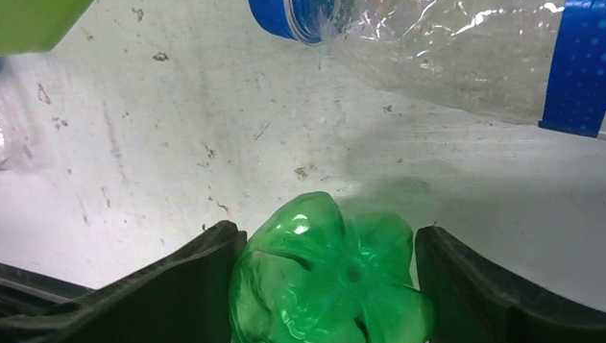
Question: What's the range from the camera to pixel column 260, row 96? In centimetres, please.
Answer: ~18.8 centimetres

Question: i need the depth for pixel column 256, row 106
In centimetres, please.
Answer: ~19.1 centimetres

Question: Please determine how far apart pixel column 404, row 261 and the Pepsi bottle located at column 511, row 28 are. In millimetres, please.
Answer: ~69 millimetres

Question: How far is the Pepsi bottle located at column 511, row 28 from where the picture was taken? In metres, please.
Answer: ~0.082 metres

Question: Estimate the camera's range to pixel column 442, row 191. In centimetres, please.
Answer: ~15.3 centimetres

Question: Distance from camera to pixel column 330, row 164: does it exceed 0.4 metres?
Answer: No

